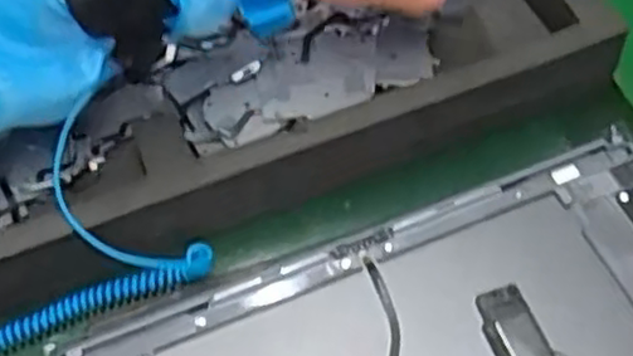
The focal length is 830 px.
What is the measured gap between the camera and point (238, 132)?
0.370 m

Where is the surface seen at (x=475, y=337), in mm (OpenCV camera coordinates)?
(60, 61, 320)

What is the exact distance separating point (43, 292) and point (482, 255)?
0.182 metres

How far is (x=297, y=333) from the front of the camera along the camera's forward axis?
0.328 metres

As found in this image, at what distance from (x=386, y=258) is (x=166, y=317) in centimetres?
9.1

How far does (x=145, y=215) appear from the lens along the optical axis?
340 mm

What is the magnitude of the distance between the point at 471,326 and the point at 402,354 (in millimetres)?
29

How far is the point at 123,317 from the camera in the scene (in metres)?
0.332

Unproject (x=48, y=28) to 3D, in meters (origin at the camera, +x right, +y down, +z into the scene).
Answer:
(-0.103, -0.058, 0.319)

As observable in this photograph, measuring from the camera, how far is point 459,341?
1.050ft

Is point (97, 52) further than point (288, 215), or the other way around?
point (288, 215)

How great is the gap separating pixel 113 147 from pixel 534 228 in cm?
18.7

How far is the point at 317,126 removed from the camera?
0.352 m

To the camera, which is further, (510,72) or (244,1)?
(510,72)

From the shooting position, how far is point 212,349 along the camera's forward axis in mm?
325

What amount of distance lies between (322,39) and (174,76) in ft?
0.235

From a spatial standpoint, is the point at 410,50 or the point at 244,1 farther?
the point at 410,50

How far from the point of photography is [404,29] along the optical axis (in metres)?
0.403

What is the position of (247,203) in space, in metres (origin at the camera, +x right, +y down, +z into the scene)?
(-0.030, 0.011, 0.358)

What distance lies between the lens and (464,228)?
347mm

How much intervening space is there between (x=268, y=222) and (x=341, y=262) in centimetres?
4.4
